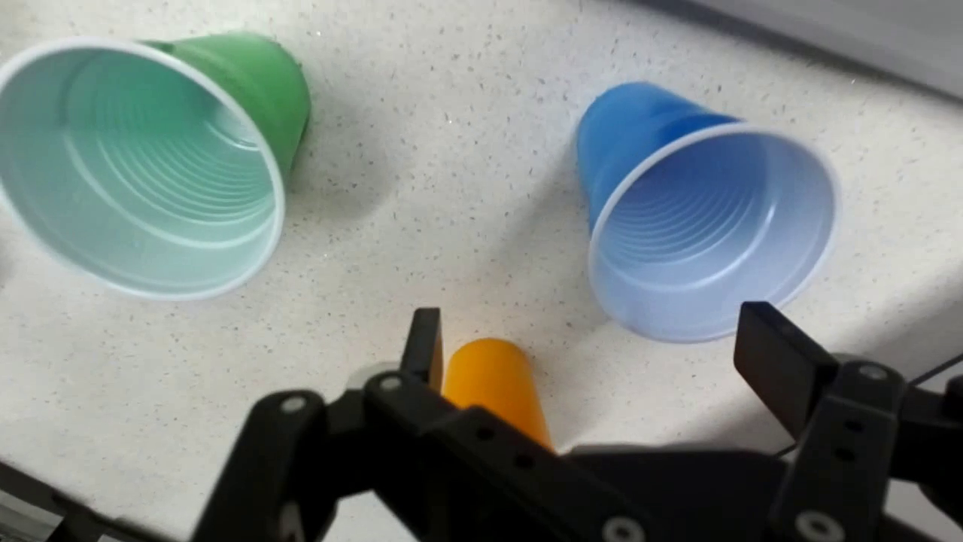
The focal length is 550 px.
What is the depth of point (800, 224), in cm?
21.5
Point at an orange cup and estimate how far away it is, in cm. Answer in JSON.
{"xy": [496, 384], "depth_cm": 32.8}
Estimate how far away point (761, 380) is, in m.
0.14
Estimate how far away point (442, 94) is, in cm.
28.5
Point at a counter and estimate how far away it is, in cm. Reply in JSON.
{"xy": [421, 248], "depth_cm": 33.3}
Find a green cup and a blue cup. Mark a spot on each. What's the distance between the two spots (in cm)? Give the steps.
Green cup: pixel (151, 165), depth: about 23.7 cm
Blue cup: pixel (707, 219), depth: about 26.4 cm
Difference in the image plane: about 25.1 cm
Depth difference = 26.4 - 23.7 = 2.7 cm
Straight-line distance = sqrt(difference in the image plane^2 + depth difference^2) = sqrt(25.1^2 + 2.7^2) = 25.2 cm
